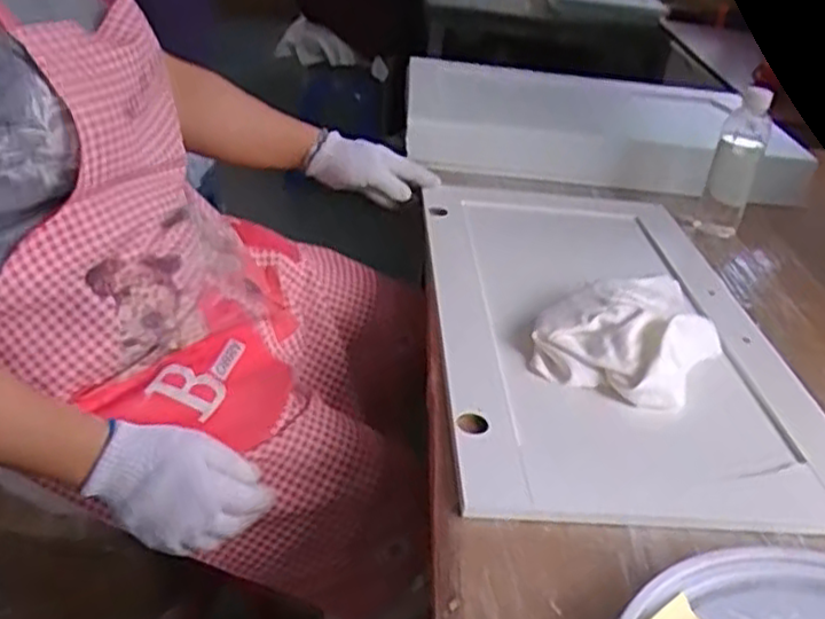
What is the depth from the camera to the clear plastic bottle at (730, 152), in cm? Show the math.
Edge pixels: (759, 86), (714, 236)
True size parallel to the image plane ≈ 20.0 cm
Size in the image = √((759 - 714)² + (236 - 86)²) = 157 px
Focal length ≈ 790 px
Depth = focal length × true size / size in the image = 790 × 20.0 / 157 = 100.6 cm
